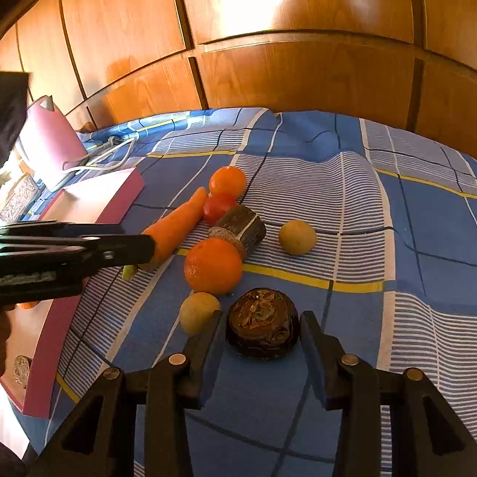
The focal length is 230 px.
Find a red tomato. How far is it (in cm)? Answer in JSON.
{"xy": [217, 204], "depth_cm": 18.4}
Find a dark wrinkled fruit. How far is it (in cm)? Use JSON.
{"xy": [262, 320], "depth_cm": 11.7}
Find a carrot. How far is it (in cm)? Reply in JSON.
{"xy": [168, 232], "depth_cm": 17.0}
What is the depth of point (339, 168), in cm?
21.0
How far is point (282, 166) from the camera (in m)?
0.239
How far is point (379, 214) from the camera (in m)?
0.159
